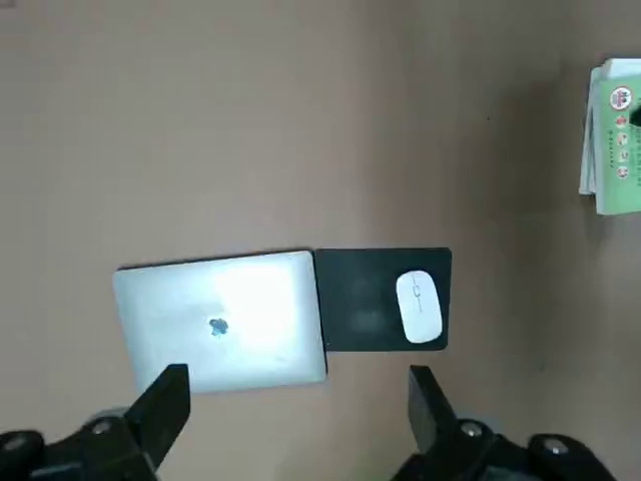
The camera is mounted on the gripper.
Input: I'd like the real length of the silver laptop, please.
Output: 30.2 cm
